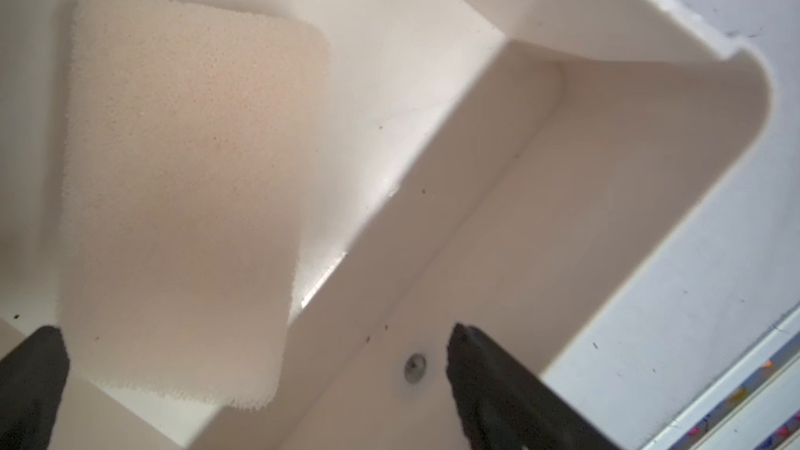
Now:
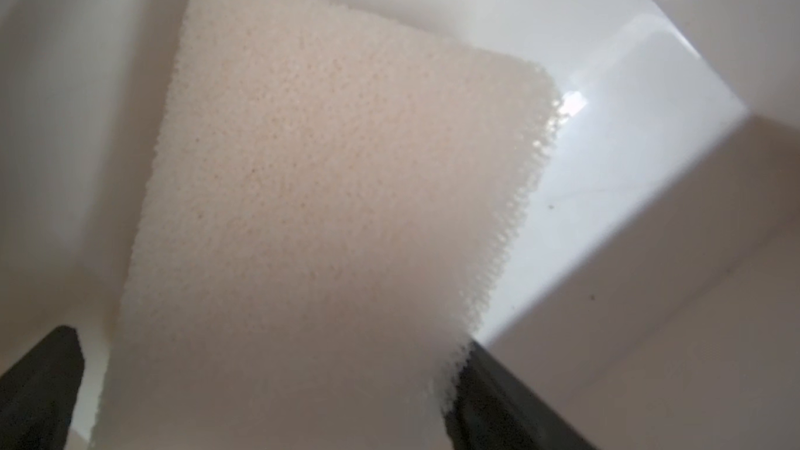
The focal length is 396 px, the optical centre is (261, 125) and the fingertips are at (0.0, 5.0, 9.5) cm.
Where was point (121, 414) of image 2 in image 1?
[73, 313]
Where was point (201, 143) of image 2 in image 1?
[97, 108]
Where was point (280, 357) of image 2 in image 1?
[177, 250]
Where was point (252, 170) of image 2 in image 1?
[135, 121]
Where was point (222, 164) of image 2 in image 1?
[114, 120]
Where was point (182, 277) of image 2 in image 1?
[99, 204]
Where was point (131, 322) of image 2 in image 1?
[69, 242]
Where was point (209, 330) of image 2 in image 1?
[125, 238]
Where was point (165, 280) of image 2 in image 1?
[87, 208]
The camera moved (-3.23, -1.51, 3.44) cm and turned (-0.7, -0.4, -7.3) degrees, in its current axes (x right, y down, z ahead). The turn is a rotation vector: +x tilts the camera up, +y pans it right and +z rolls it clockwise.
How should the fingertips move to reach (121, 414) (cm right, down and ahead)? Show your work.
Match in image 1: (73, 313)
Lens distortion: small
Corrected for the turn = (73, 313) rotated by (0.7, 0.4, 7.3) degrees = (56, 282)
Parallax in y = 282 − 414 = -132 px
Pixels from centre = 282 − 125 = 157 px
Depth = (focal length × move down − pixels from centre × move ahead) / parallax = (396 × (-1.51) − 157 × 3.44) / (-132) = (-597.96 − 540.08) / (-132) = -1138.04 / (-132) = 8.6 cm
Right of the camera ≈ -3.1 cm
Down from the camera ≈ 5.9 cm
From the fingertips = (right, down, depth) − fingertips = (-3.1, 5.9, 8.6) − (0.0, 5.0, 9.5) = (-3.1, 0.9, -0.9) cm
Between the fingers? maybe
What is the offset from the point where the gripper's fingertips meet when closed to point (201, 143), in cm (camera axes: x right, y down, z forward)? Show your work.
Match in image 1: (97, 108)
Lens distortion: small
Corrected for the turn = (97, 108) rotated by (0.7, 0.4, 7.3) degrees = (104, 83)
Parallax in x = 104 − 201 = -97 px
Pixels from centre = 104 − 261 = -157 px
Depth = (focal length × move right − pixels from centre × move ahead) / parallax = (396 × (-3.23) − (-157) × 3.44) / (-97) = (-1279.08 − (-540.08)) / (-97) = -739 / (-97) = 7.6 cm
Right of the camera = (x − centre x) × depth / focal length = (201 − 261) × 7.6 / 396 = -1.2 cm
Down from the camera = (y − centre y) × depth / focal length = (143 − 125) × 7.6 / 396 = 0.3 cm
From the fingertips = (right, down, depth) − fingertips = (-1.2, 0.3, 7.6) − (0.0, 5.0, 9.5) = (-1.2, -4.7, -1.9) cm
Between the fingers? no
